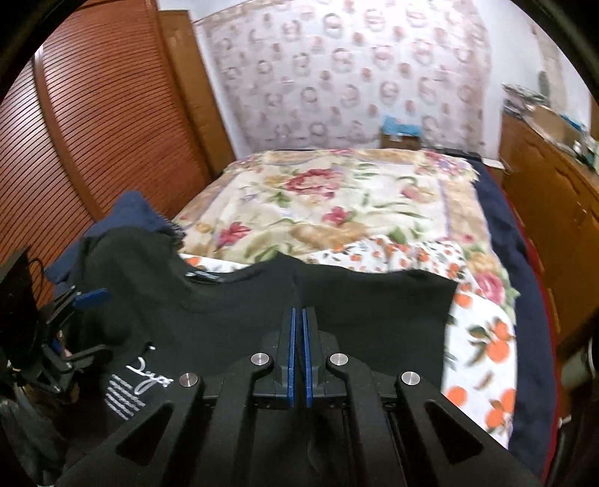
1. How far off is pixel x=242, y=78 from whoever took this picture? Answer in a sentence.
The distance between the lens and pixel x=242, y=78 is 59.6in.
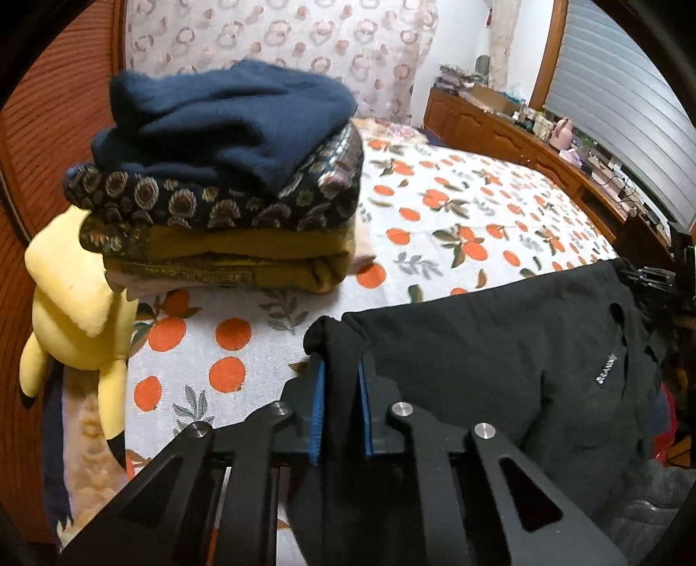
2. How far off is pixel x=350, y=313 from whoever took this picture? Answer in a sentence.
The distance between the lens and pixel x=350, y=313 is 5.8in.
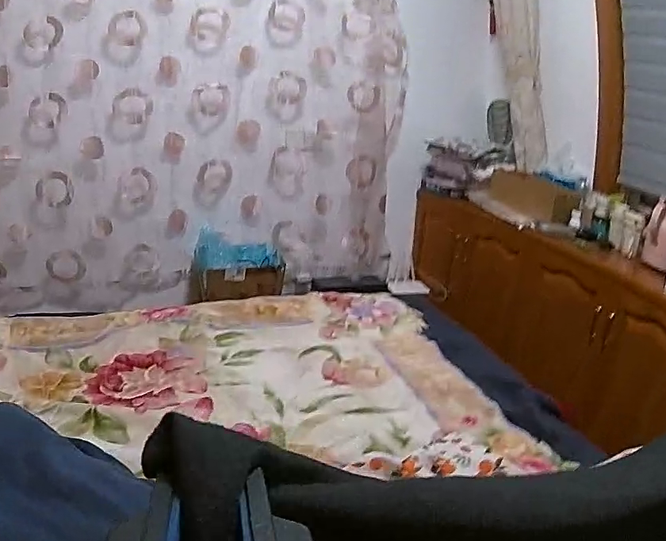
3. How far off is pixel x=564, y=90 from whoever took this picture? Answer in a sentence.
The distance between the lens and pixel x=564, y=90 is 70.4in.
